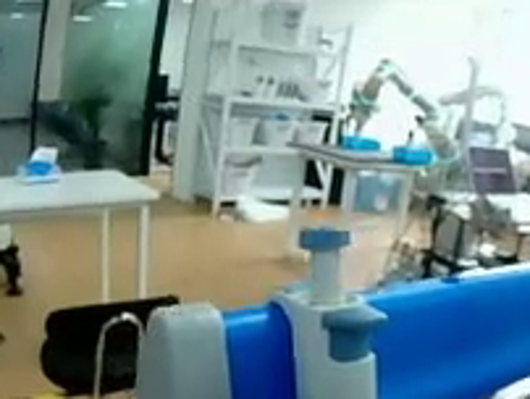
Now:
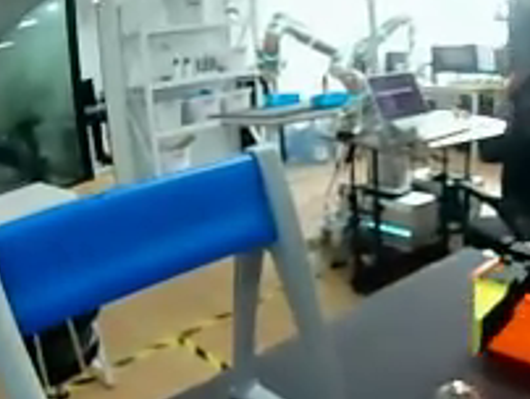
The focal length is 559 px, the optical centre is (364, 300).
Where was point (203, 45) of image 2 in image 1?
[289, 70]
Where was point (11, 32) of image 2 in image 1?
[97, 8]
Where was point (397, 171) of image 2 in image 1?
[465, 243]
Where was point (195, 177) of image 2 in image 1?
[529, 278]
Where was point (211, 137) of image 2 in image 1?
[279, 164]
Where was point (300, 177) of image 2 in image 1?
[364, 225]
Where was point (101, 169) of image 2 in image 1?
[157, 167]
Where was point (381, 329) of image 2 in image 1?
out of view
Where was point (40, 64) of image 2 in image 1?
[121, 46]
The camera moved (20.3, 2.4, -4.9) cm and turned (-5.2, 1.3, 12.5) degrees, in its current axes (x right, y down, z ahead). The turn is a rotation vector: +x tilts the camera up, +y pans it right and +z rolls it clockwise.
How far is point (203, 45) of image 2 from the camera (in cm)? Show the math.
Match in image 1: (289, 70)
Lens distortion: too large to triangulate
Estimated depth ~ 443.4 cm
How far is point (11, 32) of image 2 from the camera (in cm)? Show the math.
Match in image 1: (97, 8)
Lens distortion: too large to triangulate
Estimated depth ~ 431.4 cm
